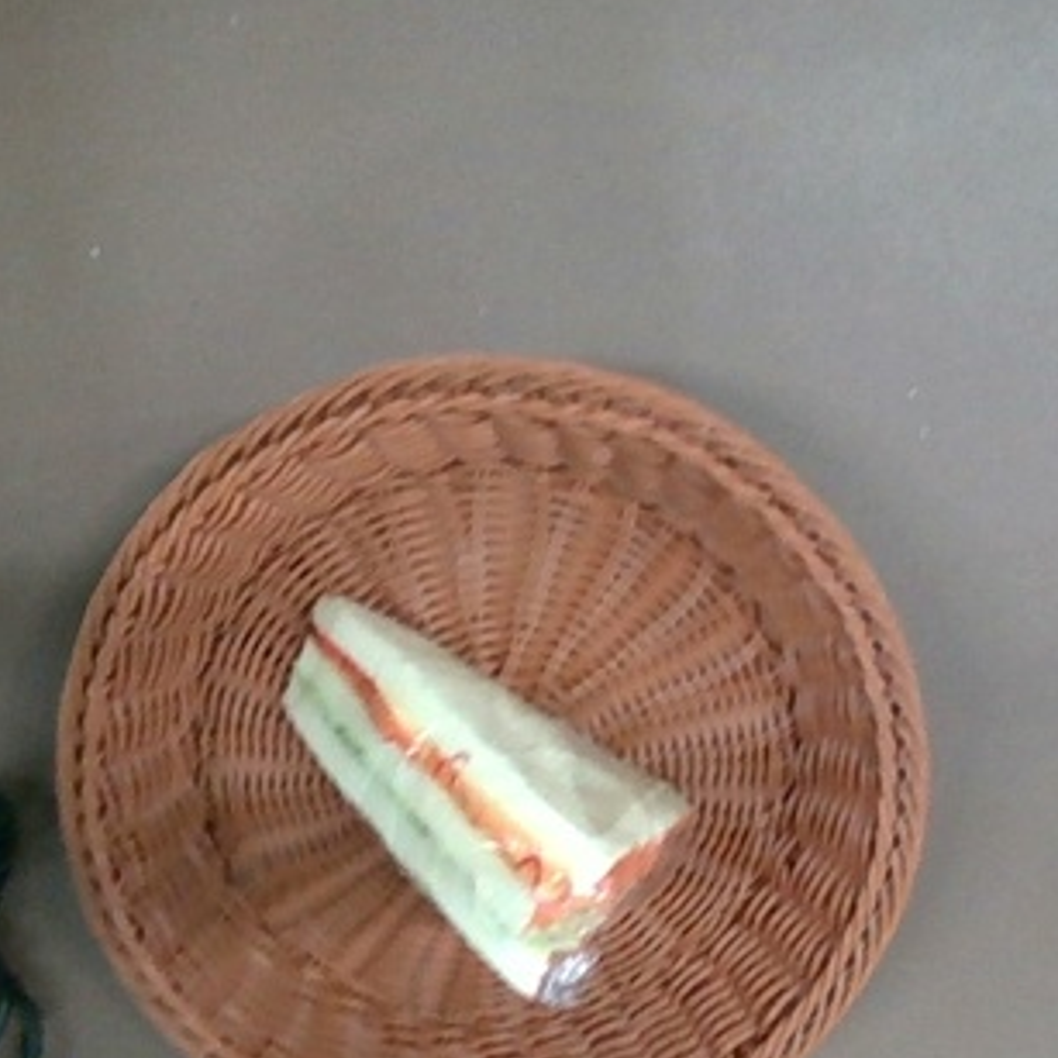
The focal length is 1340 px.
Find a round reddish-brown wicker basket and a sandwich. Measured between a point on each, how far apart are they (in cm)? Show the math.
Round reddish-brown wicker basket: pixel (797, 601), depth ≈ 45.8 cm
Sandwich: pixel (470, 790), depth ≈ 42.2 cm
Offset across the image ≈ 12.7 cm
Depth offset = 45.8 - 42.2 = 3.6 cm
Straight-line distance = sqrt(offset across the image^2 + depth offset^2) = sqrt(12.7^2 + 3.6^2) = 13.2 cm
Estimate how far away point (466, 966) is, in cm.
52.4
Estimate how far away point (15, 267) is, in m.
0.461
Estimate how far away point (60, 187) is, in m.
0.453
